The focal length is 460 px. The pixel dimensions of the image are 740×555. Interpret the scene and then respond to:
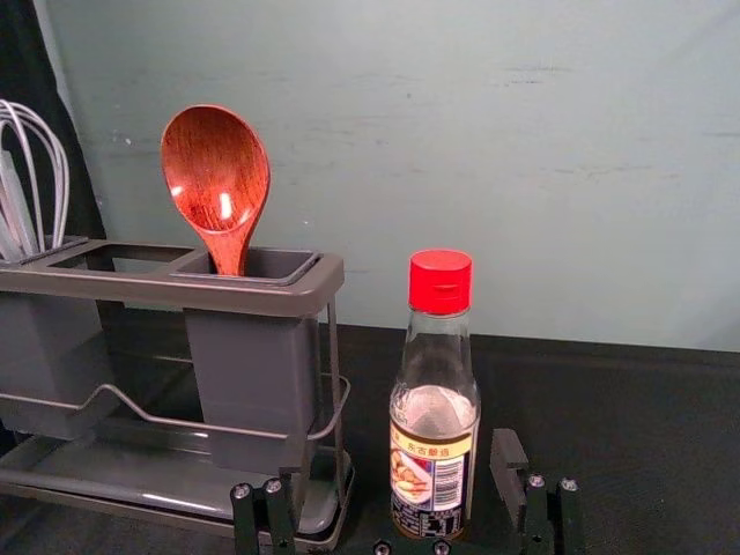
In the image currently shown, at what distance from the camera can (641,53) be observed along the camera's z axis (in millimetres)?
636

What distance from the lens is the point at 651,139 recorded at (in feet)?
2.206

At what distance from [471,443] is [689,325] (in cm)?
72.1

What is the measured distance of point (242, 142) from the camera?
0.242 meters

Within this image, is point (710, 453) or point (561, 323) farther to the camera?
point (561, 323)

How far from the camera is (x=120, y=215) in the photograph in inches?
34.39

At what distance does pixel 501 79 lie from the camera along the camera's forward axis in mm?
678

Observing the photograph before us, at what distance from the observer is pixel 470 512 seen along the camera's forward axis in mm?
268

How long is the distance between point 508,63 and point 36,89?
76.1 centimetres

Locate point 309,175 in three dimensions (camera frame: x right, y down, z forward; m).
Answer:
(-0.103, -0.177, 0.781)

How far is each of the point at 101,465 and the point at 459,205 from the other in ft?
2.007

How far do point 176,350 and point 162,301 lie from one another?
0.293 meters

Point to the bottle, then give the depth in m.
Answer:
[434, 446], 0.224 m

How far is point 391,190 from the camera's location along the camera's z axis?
76.7 cm

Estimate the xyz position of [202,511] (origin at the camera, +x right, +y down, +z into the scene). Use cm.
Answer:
(-10.1, 14.2, 27.5)

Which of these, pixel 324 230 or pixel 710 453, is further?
pixel 324 230

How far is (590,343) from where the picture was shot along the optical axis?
18.28 inches

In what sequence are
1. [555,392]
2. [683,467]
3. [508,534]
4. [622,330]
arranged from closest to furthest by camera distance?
1. [508,534]
2. [683,467]
3. [555,392]
4. [622,330]
